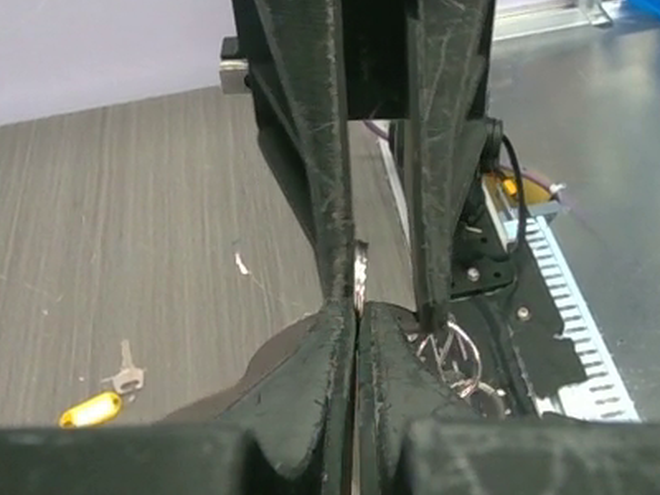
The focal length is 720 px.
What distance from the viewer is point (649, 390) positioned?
52.1 centimetres

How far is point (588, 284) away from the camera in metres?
0.590

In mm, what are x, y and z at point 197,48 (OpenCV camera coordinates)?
(-155, -234, 838)

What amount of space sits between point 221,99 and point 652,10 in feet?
1.698

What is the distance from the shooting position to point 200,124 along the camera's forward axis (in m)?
0.804

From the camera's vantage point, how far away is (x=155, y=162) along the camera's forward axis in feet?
2.529

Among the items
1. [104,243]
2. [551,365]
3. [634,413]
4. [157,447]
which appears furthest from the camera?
[104,243]

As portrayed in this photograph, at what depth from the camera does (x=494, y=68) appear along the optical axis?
79.7 centimetres

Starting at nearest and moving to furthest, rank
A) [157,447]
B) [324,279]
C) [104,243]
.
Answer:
[157,447]
[324,279]
[104,243]

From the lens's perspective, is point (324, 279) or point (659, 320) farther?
point (659, 320)

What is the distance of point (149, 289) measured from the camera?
0.655m

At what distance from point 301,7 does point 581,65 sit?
0.715 m

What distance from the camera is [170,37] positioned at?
0.823 m

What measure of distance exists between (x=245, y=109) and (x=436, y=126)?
68.3cm

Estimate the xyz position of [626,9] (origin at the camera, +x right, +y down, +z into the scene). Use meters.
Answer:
(0.360, -0.289, 0.838)

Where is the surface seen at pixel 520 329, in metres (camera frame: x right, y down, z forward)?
(0.154, 0.066, 0.571)

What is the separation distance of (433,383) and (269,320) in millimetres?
525

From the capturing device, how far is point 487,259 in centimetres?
61.3

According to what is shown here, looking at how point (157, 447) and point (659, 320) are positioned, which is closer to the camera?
point (157, 447)

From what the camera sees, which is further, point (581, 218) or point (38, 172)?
point (38, 172)

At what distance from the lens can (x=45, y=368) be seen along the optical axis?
2.009 feet

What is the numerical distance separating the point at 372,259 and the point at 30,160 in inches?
16.44

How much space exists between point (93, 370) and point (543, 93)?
20.90 inches
